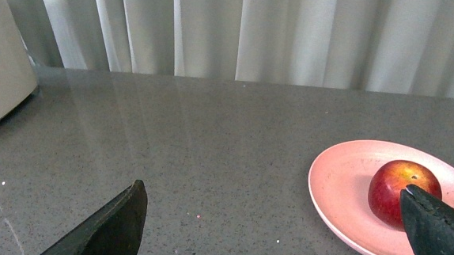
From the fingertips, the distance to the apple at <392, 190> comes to 31.2 centimeters.
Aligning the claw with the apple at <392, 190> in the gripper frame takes 16.6 centimeters right and 17.4 centimeters down.
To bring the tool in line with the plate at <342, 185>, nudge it right.
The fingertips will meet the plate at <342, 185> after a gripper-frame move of 13.5 centimeters right, 22.6 centimeters down and 26.9 centimeters forward.
